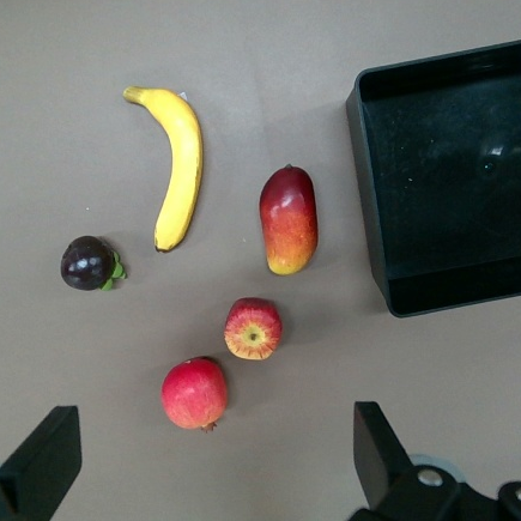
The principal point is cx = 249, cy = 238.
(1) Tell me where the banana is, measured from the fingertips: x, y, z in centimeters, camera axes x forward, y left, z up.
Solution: 34.8, 7.5, 20.1
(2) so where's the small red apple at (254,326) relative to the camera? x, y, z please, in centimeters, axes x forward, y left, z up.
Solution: 51.2, -0.6, -9.7
